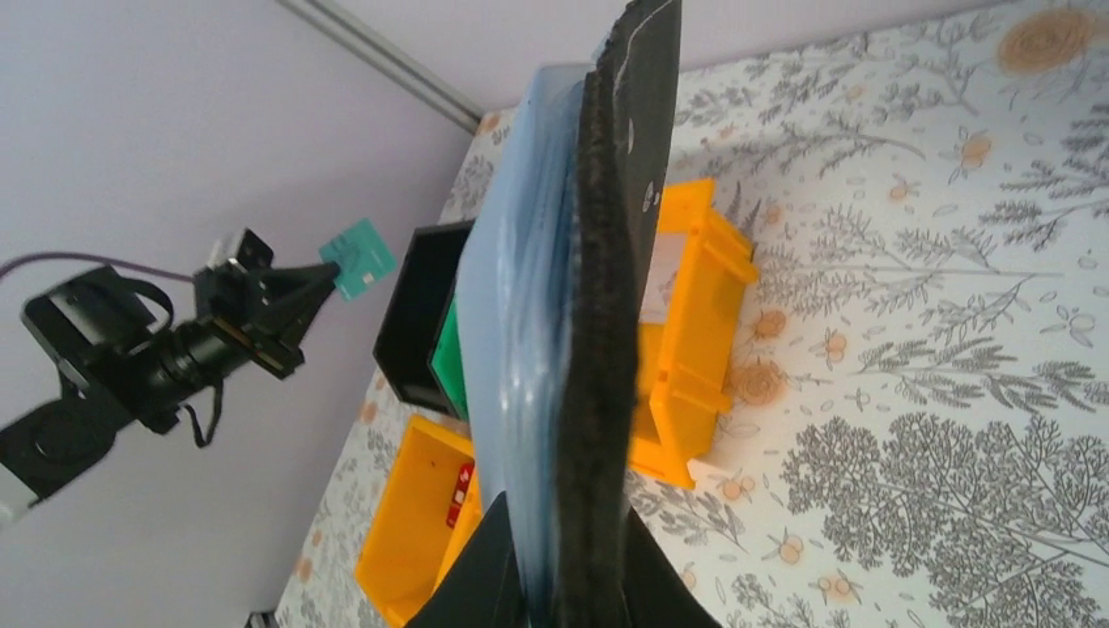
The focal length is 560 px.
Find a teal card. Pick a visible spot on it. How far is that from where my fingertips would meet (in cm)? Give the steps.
Where the fingertips would meet: pixel (568, 518), depth ~ 9.5 cm
Teal card: pixel (356, 249), depth ~ 49.2 cm
Ahead = object depth - fingertip depth = 49.2 - 9.5 = 39.7 cm
Right of the fingertips ~ -17.8 cm
Down from the fingertips ~ -9.5 cm
Distance = sqrt(ahead**2 + right**2 + down**2) = sqrt(39.7**2 + (-17.8)**2 + (-9.5)**2) = 44.5 cm
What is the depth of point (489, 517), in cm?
7.9
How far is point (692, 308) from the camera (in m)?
0.330
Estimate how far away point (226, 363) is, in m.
0.464
